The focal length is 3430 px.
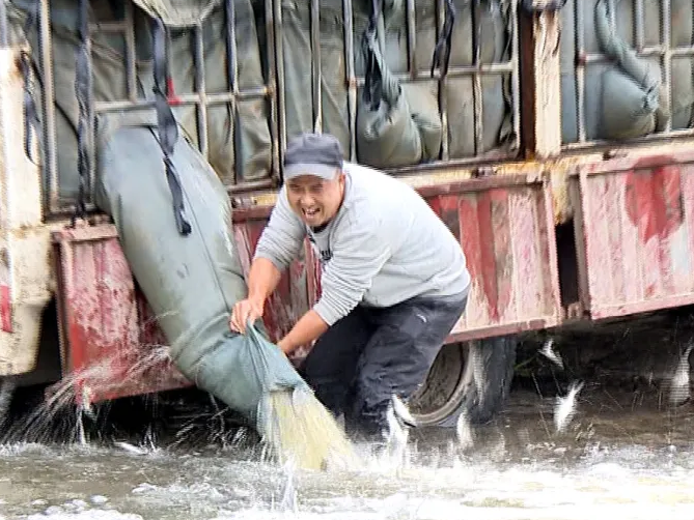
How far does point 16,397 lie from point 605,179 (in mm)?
2720

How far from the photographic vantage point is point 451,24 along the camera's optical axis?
14.1 meters

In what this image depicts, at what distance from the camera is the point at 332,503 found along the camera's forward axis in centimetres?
1233

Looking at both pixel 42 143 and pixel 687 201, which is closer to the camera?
pixel 42 143

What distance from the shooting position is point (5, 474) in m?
13.1

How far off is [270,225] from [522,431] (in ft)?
8.22

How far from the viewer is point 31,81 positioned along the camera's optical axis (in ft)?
40.6

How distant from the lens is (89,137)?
42.2ft

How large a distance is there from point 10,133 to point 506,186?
8.83ft

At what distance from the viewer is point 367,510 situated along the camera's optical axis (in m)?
12.2

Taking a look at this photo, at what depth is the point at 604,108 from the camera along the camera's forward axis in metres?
15.0

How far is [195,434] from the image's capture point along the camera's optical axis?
14.7 metres

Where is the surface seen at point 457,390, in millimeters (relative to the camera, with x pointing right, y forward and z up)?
(477, 14719, -559)

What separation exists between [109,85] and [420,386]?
6.57 feet

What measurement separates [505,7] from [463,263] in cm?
159

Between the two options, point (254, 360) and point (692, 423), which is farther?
point (692, 423)

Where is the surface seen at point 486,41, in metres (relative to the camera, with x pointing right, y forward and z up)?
(0.59, 14.48, 0.92)

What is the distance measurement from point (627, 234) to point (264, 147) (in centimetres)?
182

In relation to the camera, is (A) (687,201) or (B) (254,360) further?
(A) (687,201)

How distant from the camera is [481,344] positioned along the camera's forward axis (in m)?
14.7

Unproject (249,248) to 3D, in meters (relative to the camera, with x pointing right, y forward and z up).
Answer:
(-0.38, 13.38, 0.05)
